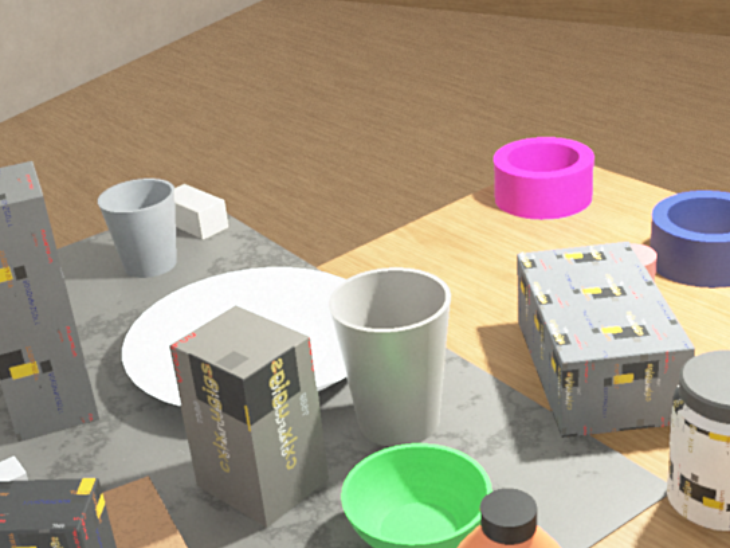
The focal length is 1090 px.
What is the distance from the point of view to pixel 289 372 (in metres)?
0.739

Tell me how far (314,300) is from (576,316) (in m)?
0.268

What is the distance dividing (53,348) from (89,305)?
213mm

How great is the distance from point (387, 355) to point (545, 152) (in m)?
0.497

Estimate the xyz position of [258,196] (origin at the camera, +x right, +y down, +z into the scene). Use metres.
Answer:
(-0.290, -0.210, 2.974)

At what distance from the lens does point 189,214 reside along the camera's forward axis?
3.814 feet

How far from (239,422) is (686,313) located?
0.441 meters

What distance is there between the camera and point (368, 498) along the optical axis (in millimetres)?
762

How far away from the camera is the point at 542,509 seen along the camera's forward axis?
2.503 ft

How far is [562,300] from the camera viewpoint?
0.869m

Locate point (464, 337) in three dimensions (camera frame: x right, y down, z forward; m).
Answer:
(0.088, 0.056, 0.963)

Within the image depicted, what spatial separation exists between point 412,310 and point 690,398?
9.24 inches

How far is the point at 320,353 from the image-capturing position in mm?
948

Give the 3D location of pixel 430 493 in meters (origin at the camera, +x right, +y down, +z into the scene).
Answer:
(0.046, 0.155, 0.774)

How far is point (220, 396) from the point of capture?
0.733 metres

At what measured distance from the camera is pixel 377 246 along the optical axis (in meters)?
1.123

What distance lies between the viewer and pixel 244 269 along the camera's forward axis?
1100 mm
